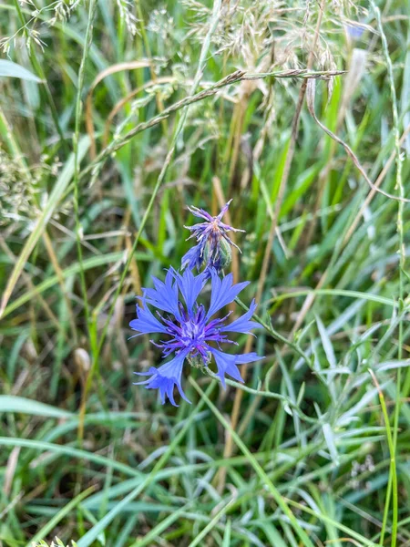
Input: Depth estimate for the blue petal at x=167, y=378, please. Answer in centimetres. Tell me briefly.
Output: From the lens, the blue petal at x=167, y=378 is about 27.3 cm away.
